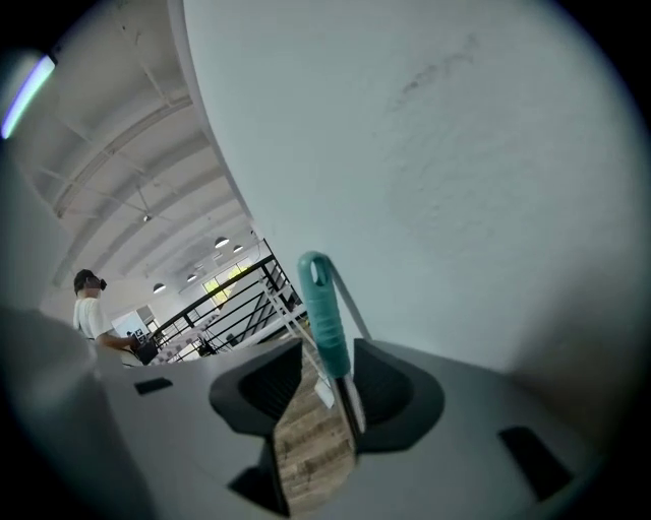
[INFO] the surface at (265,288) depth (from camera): 75.9 centimetres
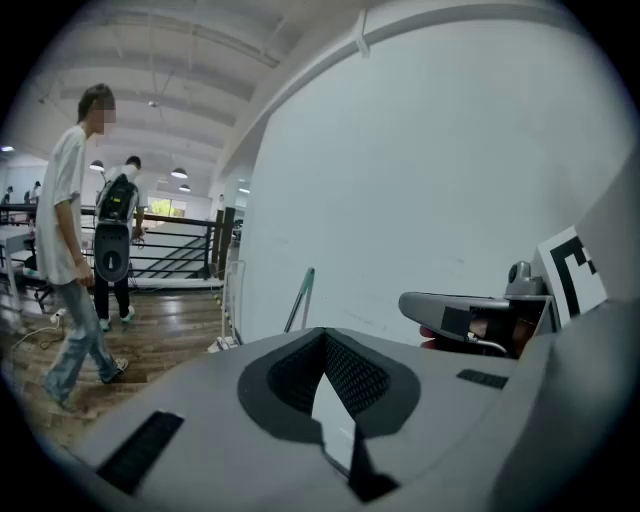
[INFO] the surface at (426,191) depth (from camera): 26.7 centimetres
